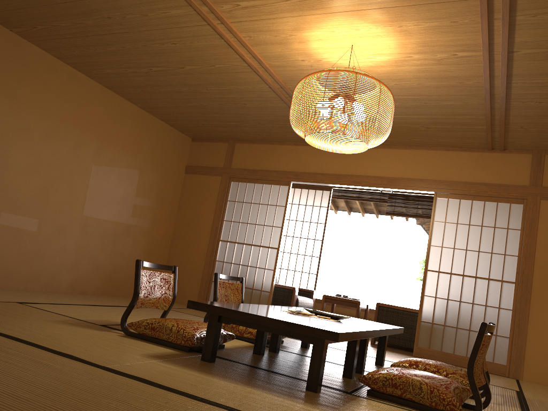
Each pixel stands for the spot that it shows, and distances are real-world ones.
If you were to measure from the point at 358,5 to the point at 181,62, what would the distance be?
2054 millimetres

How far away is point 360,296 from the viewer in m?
13.6

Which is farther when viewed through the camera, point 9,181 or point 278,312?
point 9,181

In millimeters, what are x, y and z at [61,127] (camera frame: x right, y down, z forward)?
(-2354, -969, 5265)

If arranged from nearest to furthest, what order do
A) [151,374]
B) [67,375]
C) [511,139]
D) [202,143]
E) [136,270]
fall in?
[67,375], [151,374], [136,270], [511,139], [202,143]

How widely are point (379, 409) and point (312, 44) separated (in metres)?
2.78

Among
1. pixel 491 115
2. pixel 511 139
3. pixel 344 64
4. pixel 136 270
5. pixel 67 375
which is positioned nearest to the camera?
pixel 67 375

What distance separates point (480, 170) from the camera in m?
5.52

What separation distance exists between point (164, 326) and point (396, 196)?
207 inches

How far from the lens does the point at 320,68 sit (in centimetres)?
427

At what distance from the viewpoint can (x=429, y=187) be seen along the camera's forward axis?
5.71 metres

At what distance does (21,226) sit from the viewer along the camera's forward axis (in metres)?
4.95

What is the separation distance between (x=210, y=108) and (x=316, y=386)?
406 centimetres

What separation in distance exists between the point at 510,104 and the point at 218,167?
4.08 meters

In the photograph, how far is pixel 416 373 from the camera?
114 inches

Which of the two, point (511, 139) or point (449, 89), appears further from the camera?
point (511, 139)

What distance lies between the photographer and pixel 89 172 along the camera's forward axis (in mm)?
5675

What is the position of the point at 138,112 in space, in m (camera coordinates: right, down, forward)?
(-1.80, -1.36, 6.31)

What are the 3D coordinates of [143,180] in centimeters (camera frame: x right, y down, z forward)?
(-180, -47, 651)

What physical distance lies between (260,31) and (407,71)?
4.24 ft

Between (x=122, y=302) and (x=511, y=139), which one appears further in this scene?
(x=122, y=302)

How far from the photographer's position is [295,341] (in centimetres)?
487

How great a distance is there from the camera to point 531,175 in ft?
17.3
